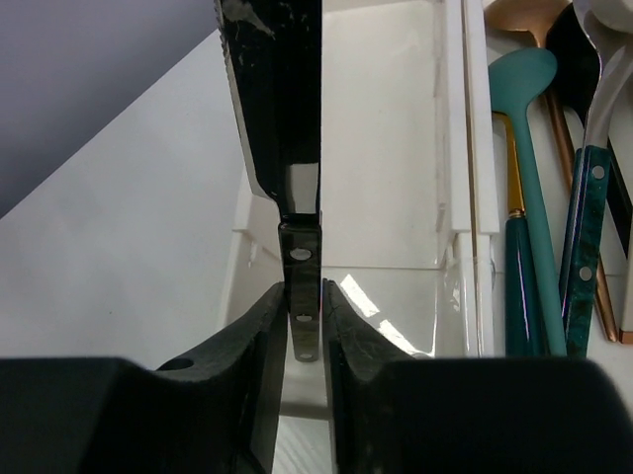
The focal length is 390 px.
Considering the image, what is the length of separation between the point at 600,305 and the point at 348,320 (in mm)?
137

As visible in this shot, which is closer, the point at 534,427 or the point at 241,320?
the point at 534,427

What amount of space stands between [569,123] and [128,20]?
11.85 inches

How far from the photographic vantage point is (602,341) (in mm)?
172

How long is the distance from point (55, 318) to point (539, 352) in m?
0.27

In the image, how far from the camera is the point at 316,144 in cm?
8.1

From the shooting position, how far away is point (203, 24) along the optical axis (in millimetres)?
319

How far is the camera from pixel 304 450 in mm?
187

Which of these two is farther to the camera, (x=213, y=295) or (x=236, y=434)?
(x=213, y=295)

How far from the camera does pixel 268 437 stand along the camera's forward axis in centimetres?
9.0

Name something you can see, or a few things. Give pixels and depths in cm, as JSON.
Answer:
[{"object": "black knife", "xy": [282, 99], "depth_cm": 7.3}, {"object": "tray", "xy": [381, 168], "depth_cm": 22.5}]

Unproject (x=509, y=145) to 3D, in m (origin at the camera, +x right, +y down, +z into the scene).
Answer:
(0.098, -0.049, 0.200)

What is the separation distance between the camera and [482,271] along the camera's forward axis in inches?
5.51

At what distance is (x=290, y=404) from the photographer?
0.635 ft

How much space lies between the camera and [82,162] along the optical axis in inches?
11.33

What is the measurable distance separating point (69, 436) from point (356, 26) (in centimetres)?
29.0

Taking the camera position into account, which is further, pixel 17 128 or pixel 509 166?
pixel 17 128

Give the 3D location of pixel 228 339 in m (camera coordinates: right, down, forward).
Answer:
(-0.021, 0.023, 0.091)
